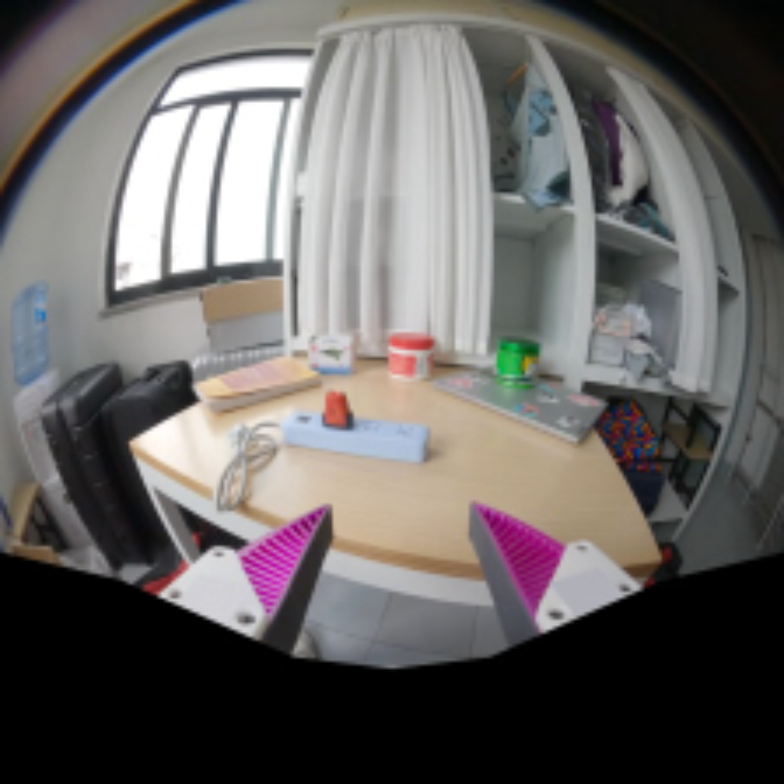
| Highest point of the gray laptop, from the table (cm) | 2.0 |
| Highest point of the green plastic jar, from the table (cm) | 10.3 |
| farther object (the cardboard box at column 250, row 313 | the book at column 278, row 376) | cardboard box |
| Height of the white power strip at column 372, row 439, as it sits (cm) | 3.4 |
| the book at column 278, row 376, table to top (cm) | 3.1 |
